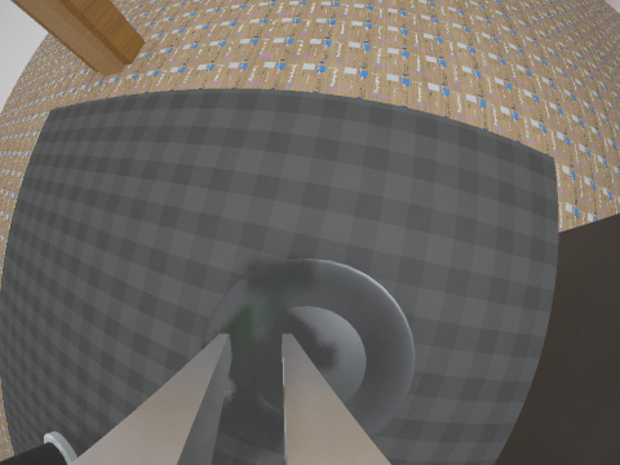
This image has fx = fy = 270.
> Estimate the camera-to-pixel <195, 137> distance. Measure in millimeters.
269 millimetres
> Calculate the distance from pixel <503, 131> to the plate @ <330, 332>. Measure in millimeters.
1227 millimetres
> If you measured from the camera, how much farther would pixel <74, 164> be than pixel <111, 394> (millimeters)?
65 millimetres
